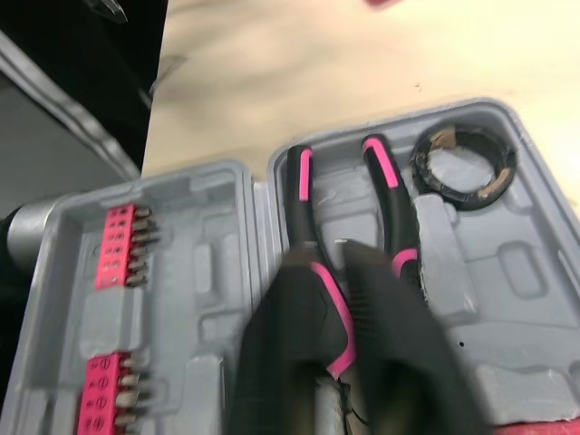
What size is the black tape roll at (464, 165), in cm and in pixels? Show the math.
Real size: about 4.4 cm
Edges: (417, 144), (508, 185)
Size in pixels = sqrt((508 - 417)^2 + (185 - 144)^2) = 100 px
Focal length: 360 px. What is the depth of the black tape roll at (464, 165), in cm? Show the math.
Distance from the camera = focal length * real size / size in pixels = 360 * 4.4 / 100 = 15.8 cm
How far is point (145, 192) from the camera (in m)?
0.19
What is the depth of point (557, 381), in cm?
12.3
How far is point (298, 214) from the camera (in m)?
0.16
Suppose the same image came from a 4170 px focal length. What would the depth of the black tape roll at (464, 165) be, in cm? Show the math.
Distance from the camera = focal length * real size / size in pixels = 4170 * 4.4 / 100 = 183.5 cm
